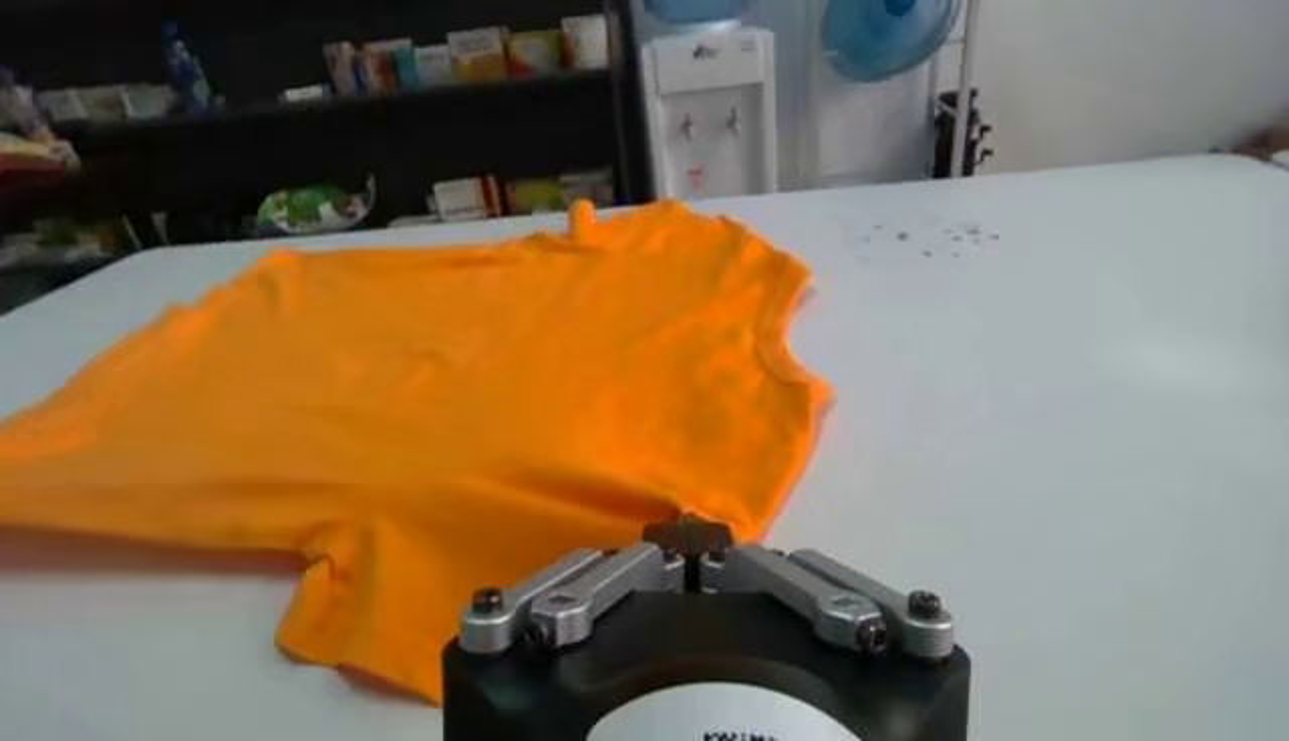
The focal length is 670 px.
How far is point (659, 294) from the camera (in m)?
0.509
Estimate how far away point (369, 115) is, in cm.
192.3
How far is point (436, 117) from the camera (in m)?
1.906
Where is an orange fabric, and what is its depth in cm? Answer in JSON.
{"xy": [427, 417], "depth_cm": 39.3}
